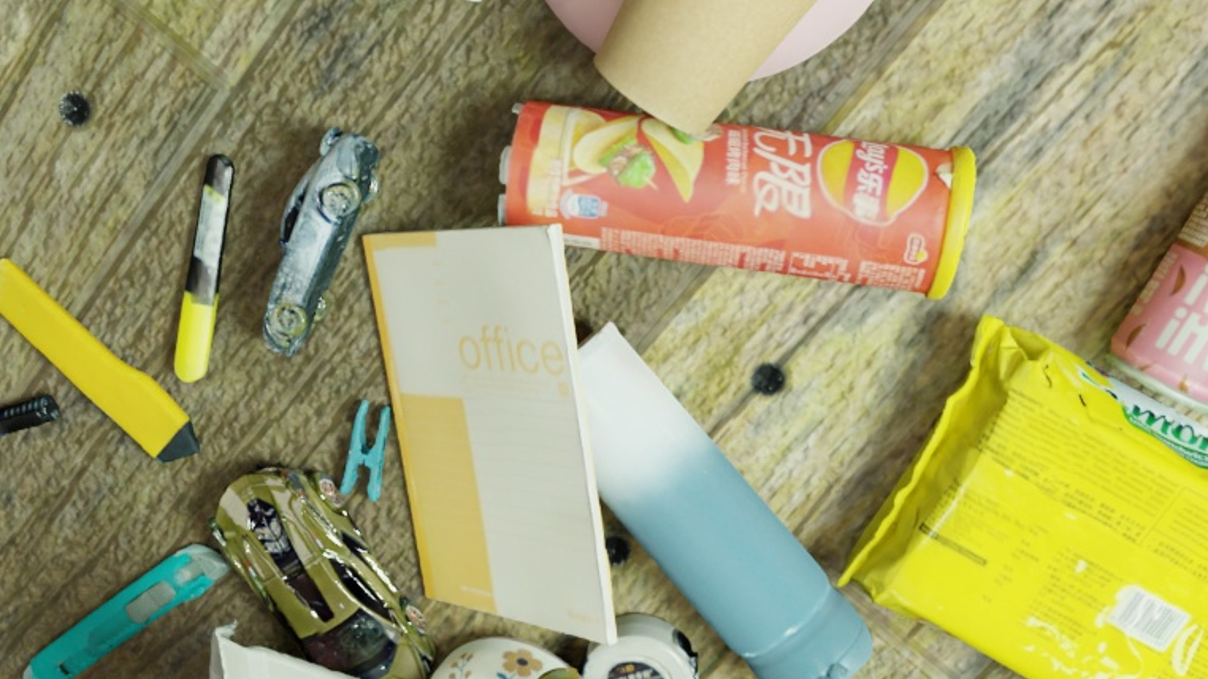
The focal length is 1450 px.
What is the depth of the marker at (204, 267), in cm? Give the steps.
Edges: (221, 153), (188, 383)
Actual span across the view: about 12.5 cm
Apparent span = sqrt((221 - 188)^2 + (383 - 153)^2) = 232 px
Distance from the camera = focal length * actual span / apparent span = 1450 * 12.5 / 232 = 78.1 cm
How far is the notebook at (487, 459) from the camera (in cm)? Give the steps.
Edges: (460, 229), (516, 622)
Actual span across the view: about 20.1 cm
Apparent span = sqrt((516 - 460)^2 + (622 - 229)^2) = 397 px
Distance from the camera = focal length * actual span / apparent span = 1450 * 20.1 / 397 = 73.4 cm
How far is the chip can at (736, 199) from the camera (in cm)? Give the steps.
Edges: (498, 172), (968, 226)
Actual span across the view: about 22.7 cm
Apparent span = sqrt((968 - 498)^2 + (226 - 172)^2) = 473 px
Distance from the camera = focal length * actual span / apparent span = 1450 * 22.7 / 473 = 69.6 cm
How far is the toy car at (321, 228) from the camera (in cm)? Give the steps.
Edges: (363, 135), (267, 346)
Actual span across the view: about 11.9 cm
Apparent span = sqrt((363 - 267)^2 + (346 - 135)^2) = 232 px
Distance from the camera = focal length * actual span / apparent span = 1450 * 11.9 / 232 = 74.4 cm
